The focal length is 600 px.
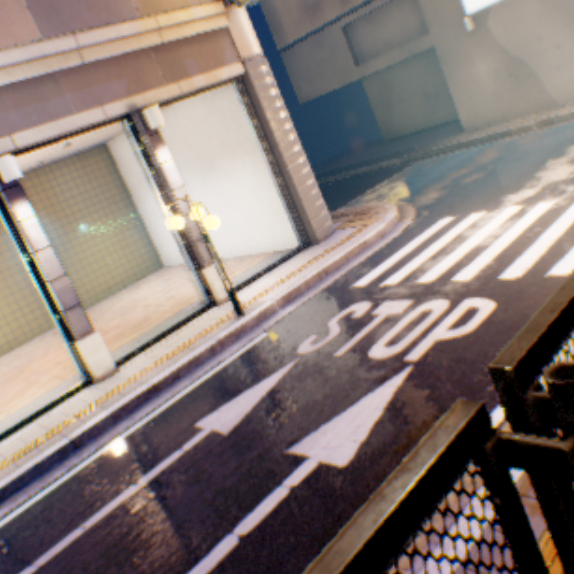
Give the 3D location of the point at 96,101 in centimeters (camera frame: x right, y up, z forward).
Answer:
(-353, 347, 1092)

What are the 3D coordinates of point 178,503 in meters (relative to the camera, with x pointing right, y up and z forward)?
(-1.12, -2.21, 6.49)

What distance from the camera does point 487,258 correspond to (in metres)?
9.32

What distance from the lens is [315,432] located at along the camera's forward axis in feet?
21.8

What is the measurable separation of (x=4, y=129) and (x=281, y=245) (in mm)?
7003

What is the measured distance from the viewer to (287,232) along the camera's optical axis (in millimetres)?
14571

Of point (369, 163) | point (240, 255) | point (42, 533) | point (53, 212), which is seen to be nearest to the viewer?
point (42, 533)

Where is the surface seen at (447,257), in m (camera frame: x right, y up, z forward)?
(2.76, 0.55, 10.16)

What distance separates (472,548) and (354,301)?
613 centimetres

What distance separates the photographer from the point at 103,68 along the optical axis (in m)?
11.0

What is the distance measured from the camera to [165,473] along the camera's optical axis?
7.21 m

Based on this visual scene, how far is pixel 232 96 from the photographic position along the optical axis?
44.5ft

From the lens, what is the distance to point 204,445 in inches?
293

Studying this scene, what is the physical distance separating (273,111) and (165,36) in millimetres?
2919

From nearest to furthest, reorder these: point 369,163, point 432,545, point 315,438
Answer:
1. point 432,545
2. point 315,438
3. point 369,163

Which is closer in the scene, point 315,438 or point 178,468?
point 315,438

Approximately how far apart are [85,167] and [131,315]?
5835 millimetres

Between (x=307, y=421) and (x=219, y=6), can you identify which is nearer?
(x=307, y=421)

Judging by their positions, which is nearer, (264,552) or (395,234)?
(264,552)

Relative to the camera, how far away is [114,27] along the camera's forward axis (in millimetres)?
10949

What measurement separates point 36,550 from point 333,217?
37.2ft

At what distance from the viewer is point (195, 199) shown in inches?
662

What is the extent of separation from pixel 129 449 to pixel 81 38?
23.7 feet
